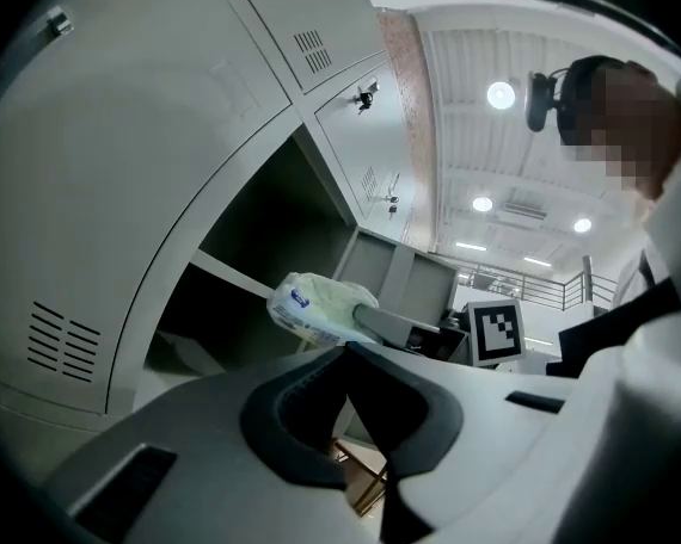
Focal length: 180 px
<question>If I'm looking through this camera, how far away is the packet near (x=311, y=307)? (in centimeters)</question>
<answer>Approximately 21.3 centimeters.</answer>
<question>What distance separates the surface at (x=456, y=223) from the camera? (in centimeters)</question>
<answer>I'd say 480.0 centimeters.</answer>
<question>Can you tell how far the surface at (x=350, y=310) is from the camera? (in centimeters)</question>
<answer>Its depth is about 23.2 centimeters.</answer>
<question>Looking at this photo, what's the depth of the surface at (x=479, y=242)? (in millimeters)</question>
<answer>I'd say 4894 millimeters.</answer>
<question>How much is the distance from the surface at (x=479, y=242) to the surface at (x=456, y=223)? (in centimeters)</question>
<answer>108.7 centimeters</answer>
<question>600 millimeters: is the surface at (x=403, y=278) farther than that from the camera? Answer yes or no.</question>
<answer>No.</answer>
